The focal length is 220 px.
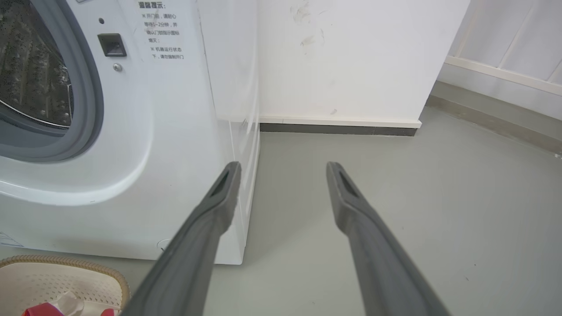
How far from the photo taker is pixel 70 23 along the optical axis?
20.4 centimetres

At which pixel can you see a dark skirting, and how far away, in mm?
(338,129), 947 mm

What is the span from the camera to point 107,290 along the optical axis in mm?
384

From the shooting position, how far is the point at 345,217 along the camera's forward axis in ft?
0.28

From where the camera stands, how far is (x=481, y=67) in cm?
111.7

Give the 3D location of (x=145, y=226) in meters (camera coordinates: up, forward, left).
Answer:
(-0.131, 0.393, 0.248)

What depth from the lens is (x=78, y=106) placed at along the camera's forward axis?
258mm

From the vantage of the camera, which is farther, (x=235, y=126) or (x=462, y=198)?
(x=462, y=198)

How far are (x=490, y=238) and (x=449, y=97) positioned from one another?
86.8 cm

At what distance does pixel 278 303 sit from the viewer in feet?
1.48

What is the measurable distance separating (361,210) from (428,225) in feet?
2.22

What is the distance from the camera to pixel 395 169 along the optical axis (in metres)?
0.79

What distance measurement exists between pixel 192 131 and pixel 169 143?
0.04m

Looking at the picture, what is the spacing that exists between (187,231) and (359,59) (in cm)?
85.2

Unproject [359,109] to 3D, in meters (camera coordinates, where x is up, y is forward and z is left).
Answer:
(0.190, 0.891, -0.325)

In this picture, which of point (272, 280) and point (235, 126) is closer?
point (235, 126)

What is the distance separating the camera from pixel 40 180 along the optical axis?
0.35m
